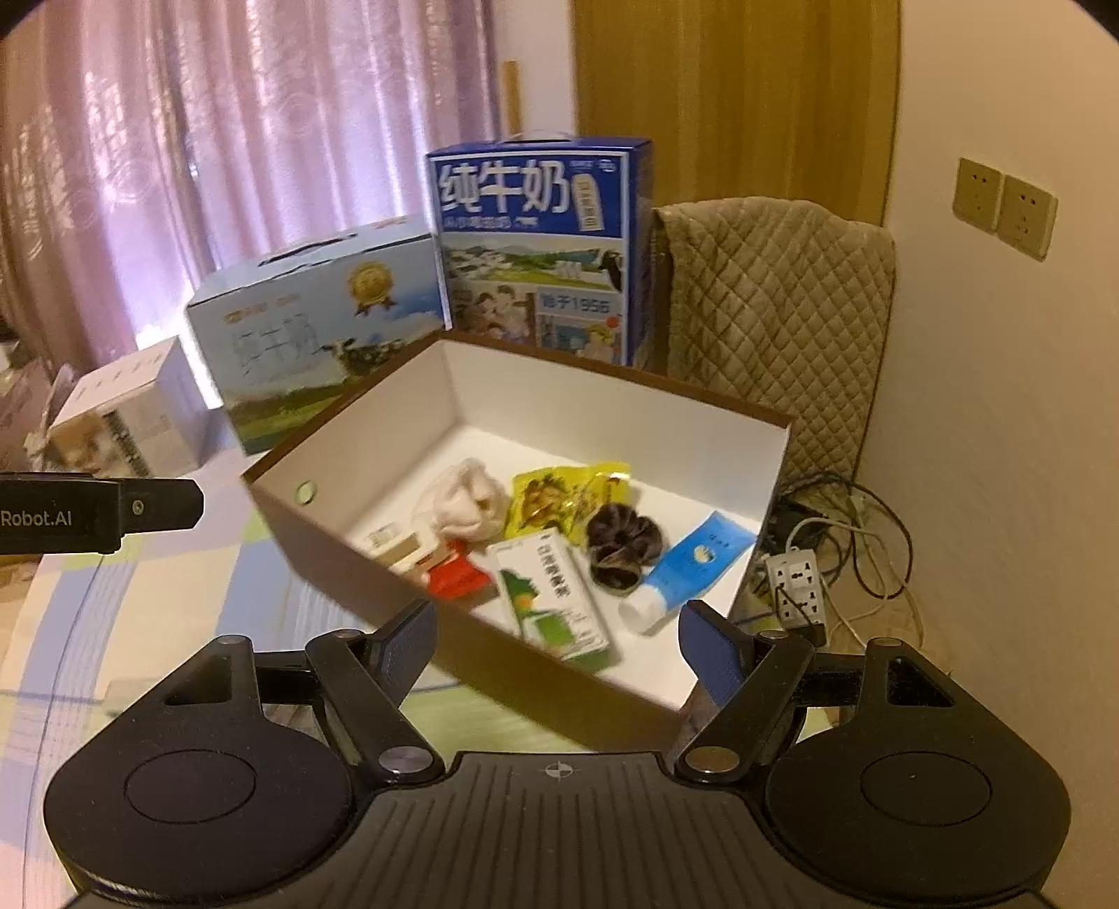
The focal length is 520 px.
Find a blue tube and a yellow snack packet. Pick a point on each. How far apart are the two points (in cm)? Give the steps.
Blue tube: pixel (708, 550), depth ≈ 41.5 cm
Yellow snack packet: pixel (550, 496), depth ≈ 45.2 cm
Offset across the image ≈ 13.7 cm
Depth offset = 45.2 − 41.5 = 3.7 cm
Distance = √(offset across the image² + depth offset²) = √(13.7² + 3.7²) = 14.2 cm
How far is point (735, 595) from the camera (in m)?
0.383
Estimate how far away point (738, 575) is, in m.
0.399
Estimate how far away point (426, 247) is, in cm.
47.8
